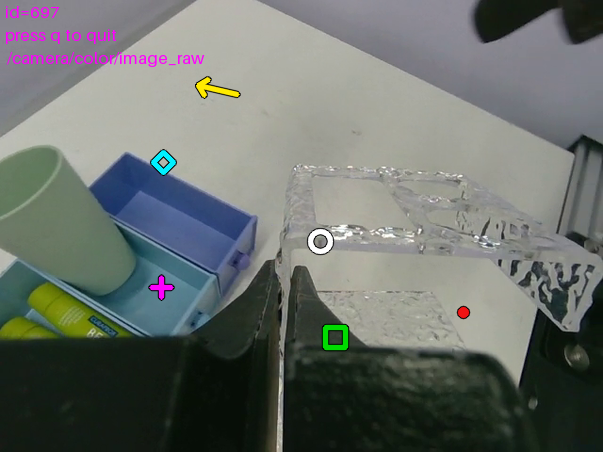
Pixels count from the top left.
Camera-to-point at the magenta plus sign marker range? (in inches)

15.9in

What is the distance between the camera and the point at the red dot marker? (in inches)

17.5in

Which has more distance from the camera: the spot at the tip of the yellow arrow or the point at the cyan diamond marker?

The spot at the tip of the yellow arrow

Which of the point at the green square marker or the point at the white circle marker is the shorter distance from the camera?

The point at the green square marker

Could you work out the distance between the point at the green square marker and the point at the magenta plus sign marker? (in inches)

14.4in

